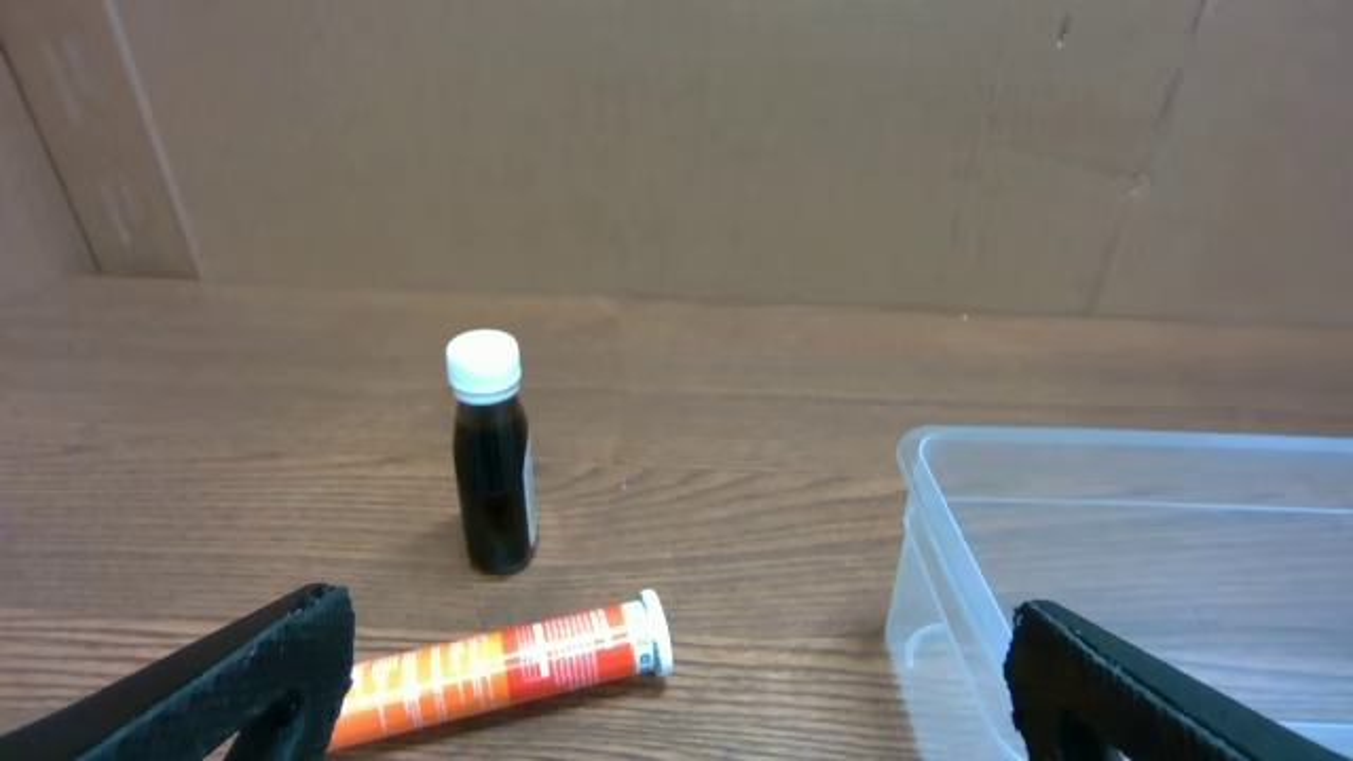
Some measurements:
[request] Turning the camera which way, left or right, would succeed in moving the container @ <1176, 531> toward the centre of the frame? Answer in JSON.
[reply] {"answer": "right"}
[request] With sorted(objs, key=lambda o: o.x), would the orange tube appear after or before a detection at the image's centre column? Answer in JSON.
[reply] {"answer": "before"}
